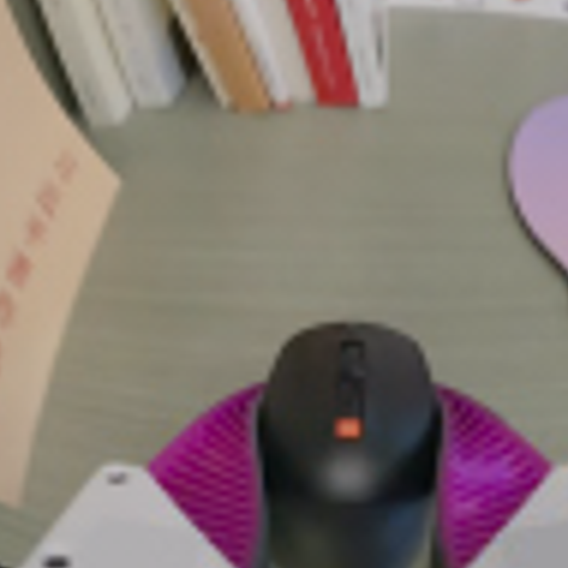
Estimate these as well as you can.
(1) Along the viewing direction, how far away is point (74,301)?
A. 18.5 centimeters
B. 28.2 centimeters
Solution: B
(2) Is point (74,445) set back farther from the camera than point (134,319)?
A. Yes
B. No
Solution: B
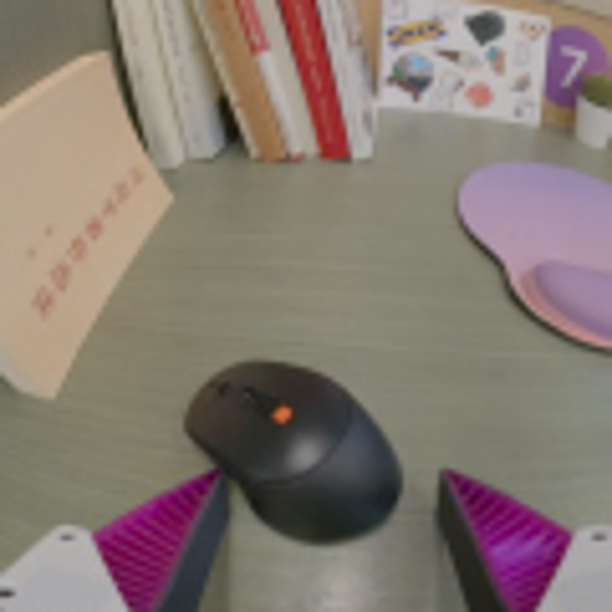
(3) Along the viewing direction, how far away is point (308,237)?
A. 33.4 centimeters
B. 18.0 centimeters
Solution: A
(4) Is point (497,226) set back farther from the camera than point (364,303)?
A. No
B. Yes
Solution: B
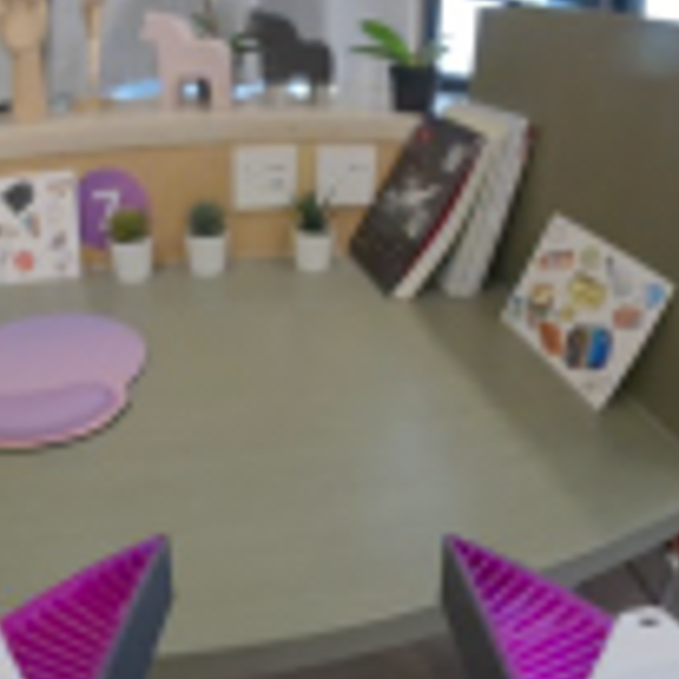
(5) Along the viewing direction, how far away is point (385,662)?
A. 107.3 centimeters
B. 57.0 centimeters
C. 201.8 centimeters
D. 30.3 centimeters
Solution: A
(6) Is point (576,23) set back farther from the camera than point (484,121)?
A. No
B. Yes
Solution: A
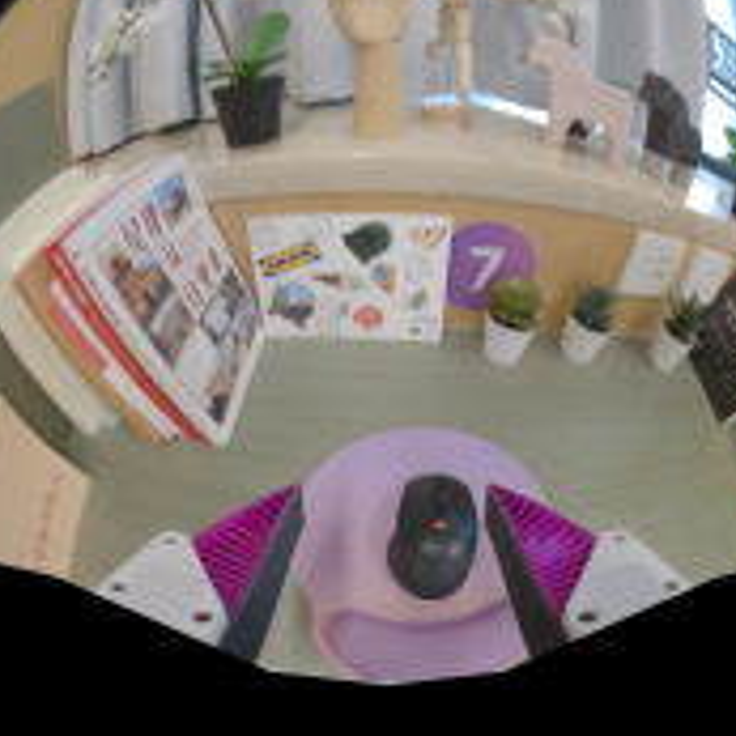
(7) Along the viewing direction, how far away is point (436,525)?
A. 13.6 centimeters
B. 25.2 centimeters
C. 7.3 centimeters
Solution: B
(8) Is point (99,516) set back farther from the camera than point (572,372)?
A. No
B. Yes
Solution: A
